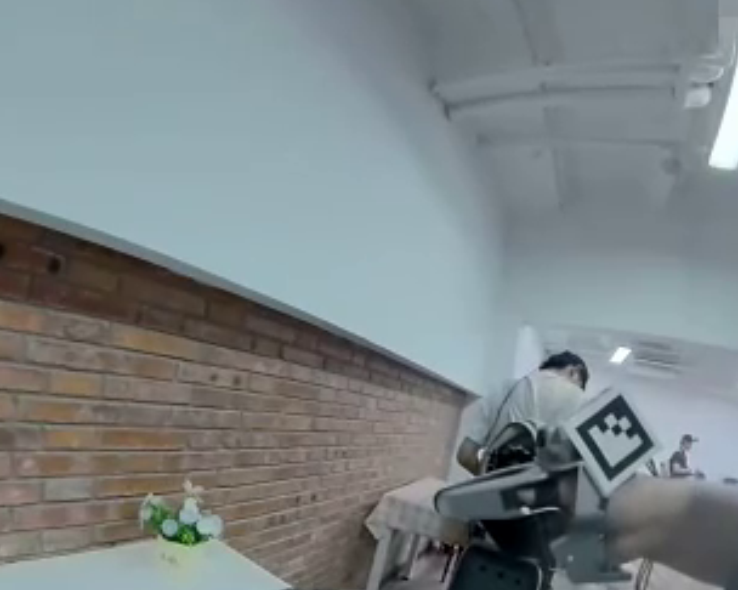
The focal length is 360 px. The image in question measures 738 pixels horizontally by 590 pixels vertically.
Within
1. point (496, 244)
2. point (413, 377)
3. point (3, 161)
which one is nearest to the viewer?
point (3, 161)

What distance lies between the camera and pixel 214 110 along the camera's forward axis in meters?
0.789

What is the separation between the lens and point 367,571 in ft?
5.727

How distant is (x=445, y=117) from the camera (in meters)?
2.118

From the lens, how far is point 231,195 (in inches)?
32.52

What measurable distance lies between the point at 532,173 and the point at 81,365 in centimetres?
323.5

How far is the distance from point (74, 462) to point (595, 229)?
3912 mm

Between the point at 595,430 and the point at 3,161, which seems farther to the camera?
the point at 3,161

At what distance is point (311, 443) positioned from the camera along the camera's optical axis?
50.56 inches

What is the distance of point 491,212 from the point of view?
3.061 m

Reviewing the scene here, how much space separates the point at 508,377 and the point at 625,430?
3.076 m

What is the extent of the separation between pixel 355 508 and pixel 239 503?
83.5cm

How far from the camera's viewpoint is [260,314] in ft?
3.546

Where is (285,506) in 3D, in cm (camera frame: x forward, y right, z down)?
(113.9, -28.9, 75.5)

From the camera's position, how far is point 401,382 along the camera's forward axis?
1969 millimetres

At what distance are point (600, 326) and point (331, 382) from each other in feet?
8.734

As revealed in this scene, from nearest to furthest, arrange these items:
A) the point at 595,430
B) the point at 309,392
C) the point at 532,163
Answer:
the point at 595,430 → the point at 309,392 → the point at 532,163

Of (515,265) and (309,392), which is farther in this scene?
(515,265)

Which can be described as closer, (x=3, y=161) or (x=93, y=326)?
(x=3, y=161)

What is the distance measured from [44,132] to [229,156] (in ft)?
1.311

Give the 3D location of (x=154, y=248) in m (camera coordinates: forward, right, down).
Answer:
(0.651, -0.405, -0.110)

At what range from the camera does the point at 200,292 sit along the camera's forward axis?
2.937ft

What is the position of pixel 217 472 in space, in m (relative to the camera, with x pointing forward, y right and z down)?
(0.889, -0.429, 0.493)
